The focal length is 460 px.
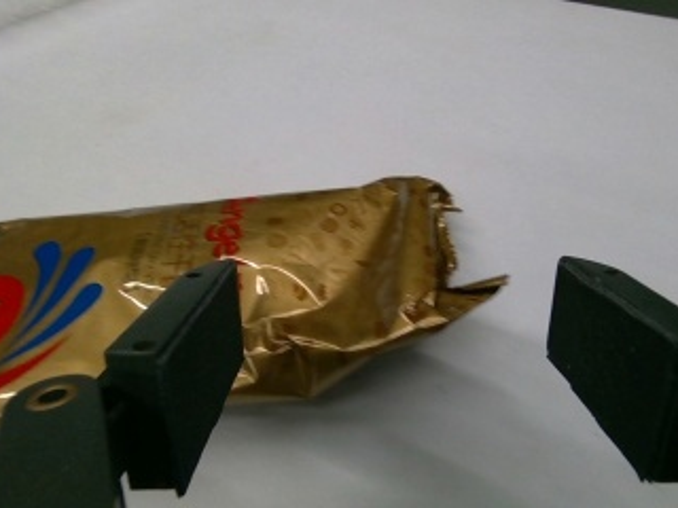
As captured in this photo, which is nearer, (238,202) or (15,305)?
(15,305)

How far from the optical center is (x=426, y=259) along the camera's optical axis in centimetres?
14.1

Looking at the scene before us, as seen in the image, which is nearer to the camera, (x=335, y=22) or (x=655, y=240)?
(x=655, y=240)

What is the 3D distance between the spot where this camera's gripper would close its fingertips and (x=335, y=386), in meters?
0.054

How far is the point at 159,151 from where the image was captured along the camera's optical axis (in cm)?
23.9

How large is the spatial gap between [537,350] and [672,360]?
97 mm

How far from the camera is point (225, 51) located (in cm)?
31.3

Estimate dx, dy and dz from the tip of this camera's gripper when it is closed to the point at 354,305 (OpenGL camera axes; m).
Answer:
(-0.009, -0.009, -0.023)

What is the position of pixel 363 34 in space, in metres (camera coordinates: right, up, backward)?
(0.018, 0.157, -0.329)

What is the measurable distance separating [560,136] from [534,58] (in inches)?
3.56

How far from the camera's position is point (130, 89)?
28.2 centimetres

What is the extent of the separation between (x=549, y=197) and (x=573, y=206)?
0.011 metres

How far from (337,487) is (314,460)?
0.40 inches

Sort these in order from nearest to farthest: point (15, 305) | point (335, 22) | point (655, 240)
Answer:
point (15, 305) < point (655, 240) < point (335, 22)

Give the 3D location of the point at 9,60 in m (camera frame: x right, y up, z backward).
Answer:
(-0.218, 0.129, -0.312)

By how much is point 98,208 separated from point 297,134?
4.04 inches

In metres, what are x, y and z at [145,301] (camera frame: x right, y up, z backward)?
(-0.056, -0.014, -0.136)

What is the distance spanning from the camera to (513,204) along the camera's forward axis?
207mm

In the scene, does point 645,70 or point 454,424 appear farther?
point 645,70

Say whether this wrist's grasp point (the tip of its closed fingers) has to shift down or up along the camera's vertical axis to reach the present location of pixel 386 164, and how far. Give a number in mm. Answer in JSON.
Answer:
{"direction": "up", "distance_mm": 51}

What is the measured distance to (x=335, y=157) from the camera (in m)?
0.232

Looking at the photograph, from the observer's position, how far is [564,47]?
0.310 metres

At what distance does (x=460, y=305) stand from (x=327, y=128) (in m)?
0.151

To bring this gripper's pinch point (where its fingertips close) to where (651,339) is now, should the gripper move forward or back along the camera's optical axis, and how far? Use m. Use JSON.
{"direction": "back", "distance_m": 0.044}

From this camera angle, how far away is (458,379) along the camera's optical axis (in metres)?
0.150

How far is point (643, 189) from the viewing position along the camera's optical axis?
21.2 centimetres

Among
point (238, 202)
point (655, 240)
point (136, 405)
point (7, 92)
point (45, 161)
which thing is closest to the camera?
point (136, 405)
